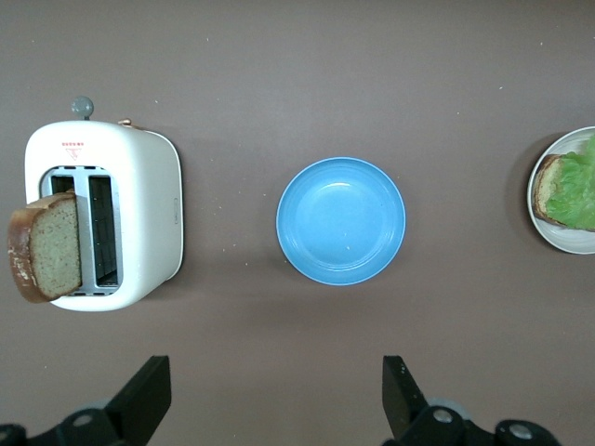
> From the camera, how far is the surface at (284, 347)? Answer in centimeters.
60.4cm
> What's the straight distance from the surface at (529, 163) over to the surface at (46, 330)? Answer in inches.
32.8in
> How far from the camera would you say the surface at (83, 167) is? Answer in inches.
15.8in
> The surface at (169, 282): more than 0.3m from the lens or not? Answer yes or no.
Yes
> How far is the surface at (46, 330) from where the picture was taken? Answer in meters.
0.592m
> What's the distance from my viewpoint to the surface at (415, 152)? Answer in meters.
0.563m
